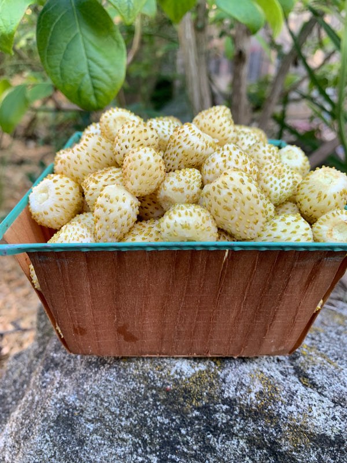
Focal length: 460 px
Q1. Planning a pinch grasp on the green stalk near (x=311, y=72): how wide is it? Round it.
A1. 0.01 metres

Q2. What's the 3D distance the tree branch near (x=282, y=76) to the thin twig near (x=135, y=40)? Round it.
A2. 0.26 metres

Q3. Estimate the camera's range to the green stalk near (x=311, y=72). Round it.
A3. 0.70 metres

